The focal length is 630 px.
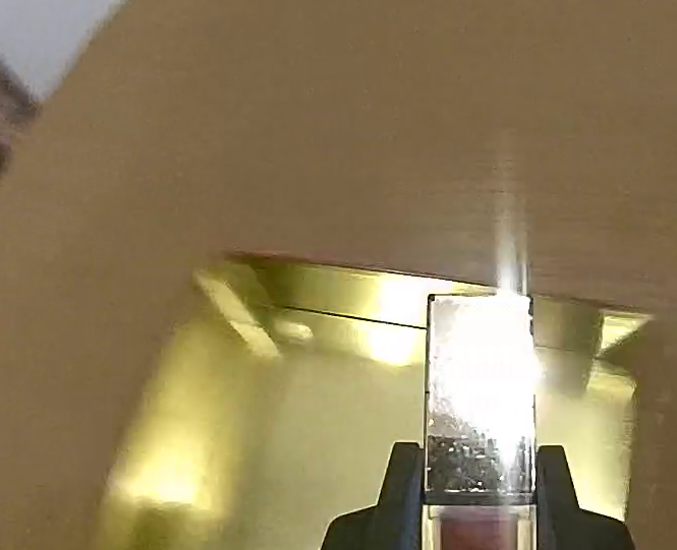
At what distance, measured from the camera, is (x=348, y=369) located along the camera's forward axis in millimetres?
248

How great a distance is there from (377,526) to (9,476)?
0.28 m

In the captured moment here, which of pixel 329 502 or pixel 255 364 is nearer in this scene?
pixel 329 502

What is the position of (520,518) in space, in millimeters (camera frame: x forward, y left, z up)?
(99, -30, -42)

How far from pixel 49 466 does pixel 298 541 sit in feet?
0.48

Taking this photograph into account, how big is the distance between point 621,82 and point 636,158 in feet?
0.17

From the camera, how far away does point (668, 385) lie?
8.34 inches

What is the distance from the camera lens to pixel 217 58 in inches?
16.45

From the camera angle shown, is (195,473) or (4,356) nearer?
(195,473)

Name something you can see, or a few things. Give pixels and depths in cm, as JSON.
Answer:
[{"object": "open gold-lined tin", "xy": [201, 428], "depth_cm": 26.1}, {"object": "mirrored silver cap", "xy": [480, 402], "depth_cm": 10.9}]

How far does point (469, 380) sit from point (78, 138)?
15.75 inches

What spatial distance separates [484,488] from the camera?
0.10 m

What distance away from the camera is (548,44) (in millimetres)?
324

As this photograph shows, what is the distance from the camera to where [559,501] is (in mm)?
95

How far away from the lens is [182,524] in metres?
0.24

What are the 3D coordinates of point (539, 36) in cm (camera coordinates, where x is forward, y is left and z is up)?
(33.0, -11.0, 13.9)

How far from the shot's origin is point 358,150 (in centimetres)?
32.6

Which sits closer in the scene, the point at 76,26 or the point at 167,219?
the point at 167,219
